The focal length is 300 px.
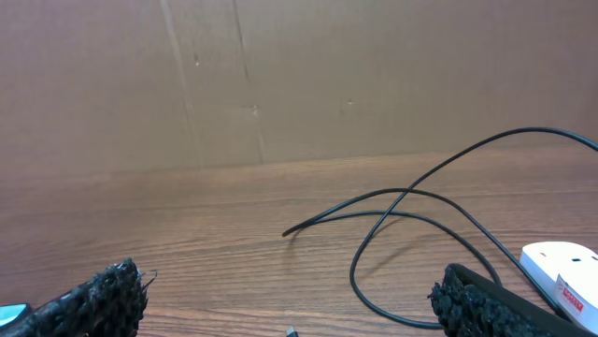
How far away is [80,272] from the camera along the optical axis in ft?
1.330

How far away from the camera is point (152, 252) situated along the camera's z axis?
1.393 ft

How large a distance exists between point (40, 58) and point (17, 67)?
6.7cm

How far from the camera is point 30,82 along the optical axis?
0.664 m

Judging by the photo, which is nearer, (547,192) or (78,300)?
(78,300)

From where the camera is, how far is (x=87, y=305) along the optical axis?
6.9cm

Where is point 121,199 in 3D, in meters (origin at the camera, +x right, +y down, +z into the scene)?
(-0.344, 0.065, 0.592)

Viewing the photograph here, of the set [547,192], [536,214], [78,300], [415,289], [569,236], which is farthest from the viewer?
[547,192]

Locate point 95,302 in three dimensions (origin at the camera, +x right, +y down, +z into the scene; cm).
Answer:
(-4.8, 3.2, 7.1)

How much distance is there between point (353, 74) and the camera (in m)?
0.567

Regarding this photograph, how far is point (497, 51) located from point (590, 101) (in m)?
0.190

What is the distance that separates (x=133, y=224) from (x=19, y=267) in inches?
6.07

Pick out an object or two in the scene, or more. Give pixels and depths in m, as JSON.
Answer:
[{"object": "cardboard wall", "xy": [279, 76], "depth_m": 0.587}]

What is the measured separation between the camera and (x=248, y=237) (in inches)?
16.91

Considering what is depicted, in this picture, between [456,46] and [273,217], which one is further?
[456,46]

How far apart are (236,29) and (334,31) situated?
0.181m

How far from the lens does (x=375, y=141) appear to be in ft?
2.006

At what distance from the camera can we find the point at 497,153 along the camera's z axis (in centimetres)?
55.7
